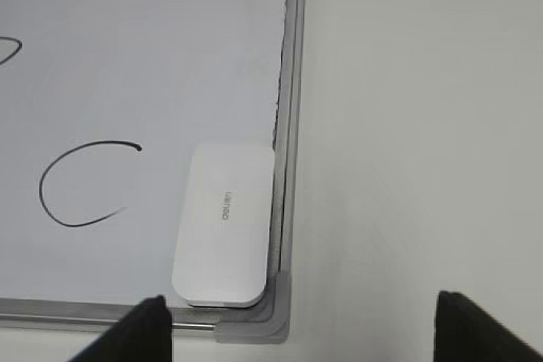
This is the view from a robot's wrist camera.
right shift needed to reach the eraser located at (224, 223)? (Y/N)
=> N
What lateral offset separates the grey corner cap located at (257, 327) from the gripper's fingertips?
=> 2.6 centimeters to the left
Guess how far the eraser located at (224, 223) is from the lens.
=> approximately 35.6 centimeters
